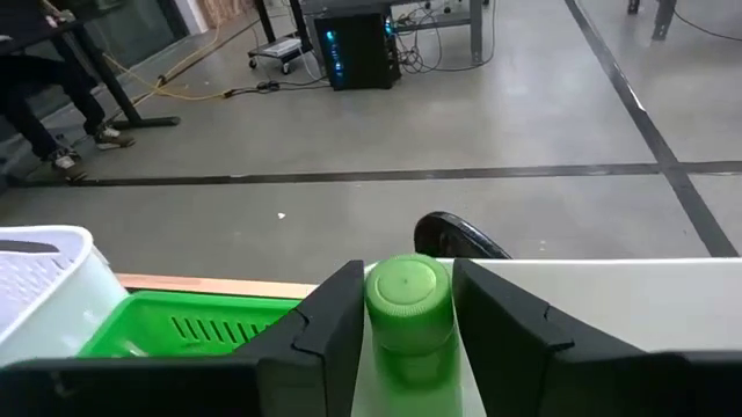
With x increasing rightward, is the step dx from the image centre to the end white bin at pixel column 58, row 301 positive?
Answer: No
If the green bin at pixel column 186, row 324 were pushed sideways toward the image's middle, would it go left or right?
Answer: Right
